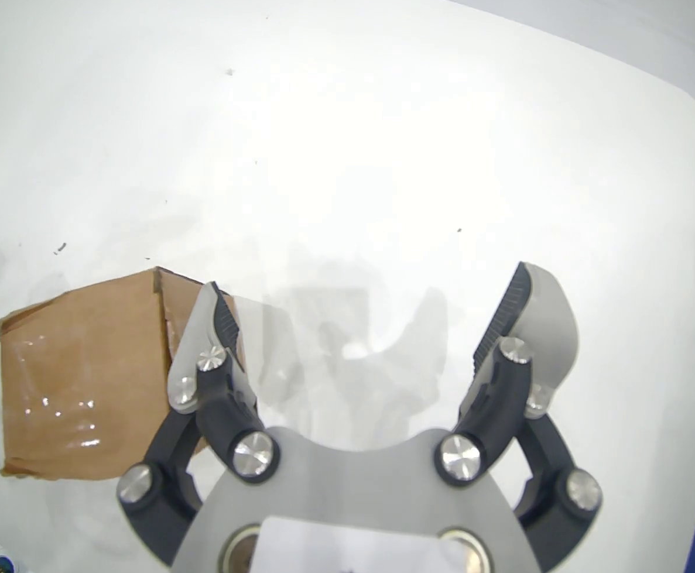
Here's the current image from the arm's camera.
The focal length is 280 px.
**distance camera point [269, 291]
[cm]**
20.0 cm

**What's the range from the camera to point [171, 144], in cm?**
22.6 cm

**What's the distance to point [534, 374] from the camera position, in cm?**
7.5 cm

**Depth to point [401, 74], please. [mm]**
238 mm

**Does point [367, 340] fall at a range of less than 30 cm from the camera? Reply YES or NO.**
YES

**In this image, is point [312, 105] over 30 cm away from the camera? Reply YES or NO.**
NO

